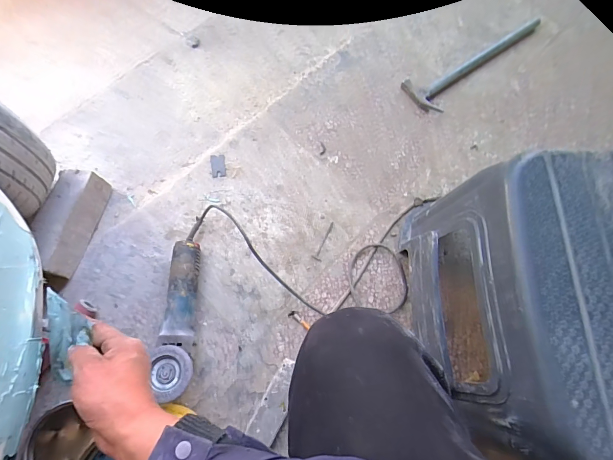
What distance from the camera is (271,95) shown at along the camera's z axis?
0.886m

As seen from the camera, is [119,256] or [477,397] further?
[119,256]

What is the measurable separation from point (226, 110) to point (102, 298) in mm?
511

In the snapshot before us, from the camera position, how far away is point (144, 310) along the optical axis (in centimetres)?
71.0

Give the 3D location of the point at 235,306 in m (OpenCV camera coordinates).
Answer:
(-0.146, 0.157, 0.717)

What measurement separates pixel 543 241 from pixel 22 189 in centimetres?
78.3

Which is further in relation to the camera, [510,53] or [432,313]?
[510,53]

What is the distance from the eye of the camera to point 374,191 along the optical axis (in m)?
0.819

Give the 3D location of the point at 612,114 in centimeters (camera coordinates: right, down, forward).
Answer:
(83.0, -31.4, 94.6)

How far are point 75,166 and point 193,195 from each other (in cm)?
28.4

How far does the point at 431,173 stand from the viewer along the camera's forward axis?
843mm

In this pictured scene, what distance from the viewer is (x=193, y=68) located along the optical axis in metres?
0.902

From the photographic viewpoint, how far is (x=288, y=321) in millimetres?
714

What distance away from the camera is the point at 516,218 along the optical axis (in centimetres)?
45.0

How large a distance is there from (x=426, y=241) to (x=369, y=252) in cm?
15.8

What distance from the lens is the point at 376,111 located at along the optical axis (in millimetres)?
884

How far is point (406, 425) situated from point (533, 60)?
1.075m

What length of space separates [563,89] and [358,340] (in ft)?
3.374

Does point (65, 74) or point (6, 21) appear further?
point (6, 21)

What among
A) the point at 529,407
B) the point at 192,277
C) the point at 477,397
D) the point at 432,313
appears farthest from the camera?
the point at 192,277

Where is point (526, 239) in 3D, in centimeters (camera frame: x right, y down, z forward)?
(27.5, 1.2, 43.6)

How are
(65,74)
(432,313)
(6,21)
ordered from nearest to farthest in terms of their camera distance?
(432,313), (65,74), (6,21)

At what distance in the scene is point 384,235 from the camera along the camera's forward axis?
0.781m
